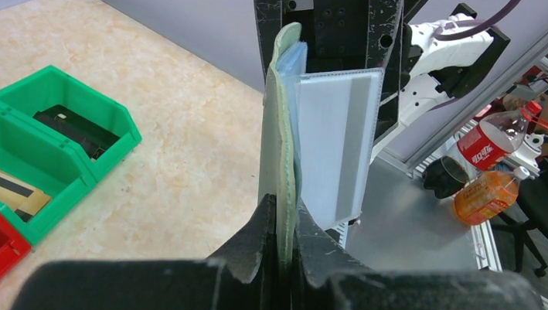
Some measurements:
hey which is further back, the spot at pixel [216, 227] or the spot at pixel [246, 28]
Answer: spot at pixel [246, 28]
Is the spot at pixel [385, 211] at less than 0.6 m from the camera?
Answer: No
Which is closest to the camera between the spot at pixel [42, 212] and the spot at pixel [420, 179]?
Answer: spot at pixel [42, 212]
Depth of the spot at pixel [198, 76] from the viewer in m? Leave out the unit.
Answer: 0.836
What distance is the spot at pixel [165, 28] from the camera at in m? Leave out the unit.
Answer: 0.944
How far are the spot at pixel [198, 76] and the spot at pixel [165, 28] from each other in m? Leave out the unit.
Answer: 0.222
